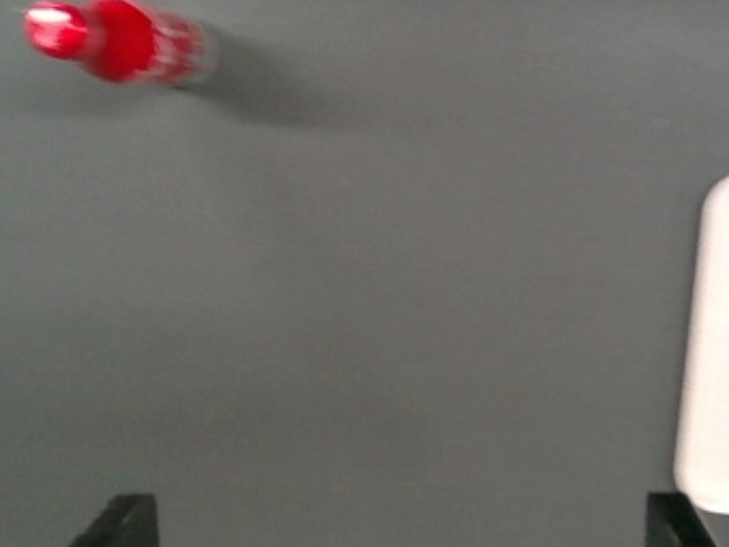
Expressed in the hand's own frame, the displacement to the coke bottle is 16.6 centimetres to the left, 11.3 centimetres up and 29.7 centimetres forward.
